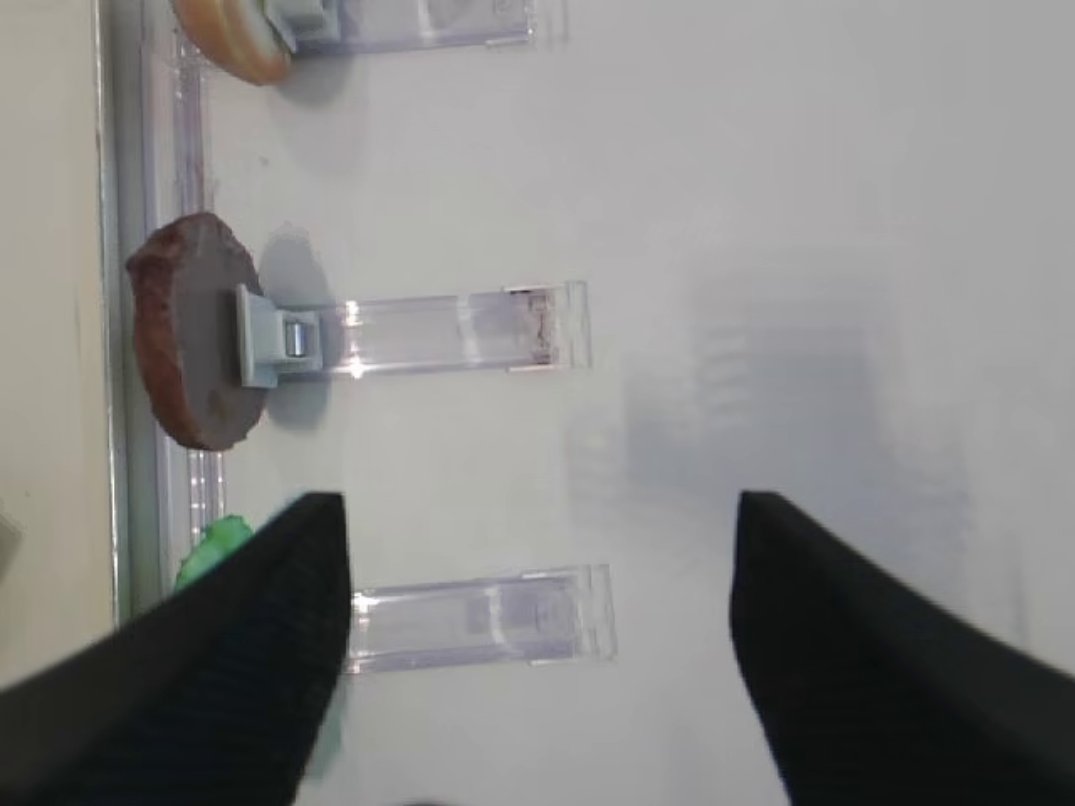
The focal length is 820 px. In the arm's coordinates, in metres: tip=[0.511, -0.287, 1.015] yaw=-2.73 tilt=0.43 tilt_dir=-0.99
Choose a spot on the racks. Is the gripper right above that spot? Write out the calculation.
Racks: pixel (462, 329)
Where the gripper would land: (578, 459)
Error right in the image ≈ -0.051 m
Error up in the image ≈ 0.056 m
Image right, in the arm's axes = (cos(yaw), sin(yaw)) = (cos(-2.73), sin(-2.73)) = (-0.916, -0.400)
Image up, in the arm's axes = (-sin(yaw), cos(yaw)) = (0.400, -0.916)
Move = error right × image right + error up × image up = -0.051 × (-0.916, -0.400) + 0.056 × (0.400, -0.916) = (0.069, -0.031) m
Goal = tip + move = (0.511, -0.287) + (0.069, -0.031) = (0.580, -0.318) m
Length of the move = √(0.069² + (-0.031)²) = 0.076 m
Lined up (within 0.02 m)? 0.076 ≥ 0.02, so no
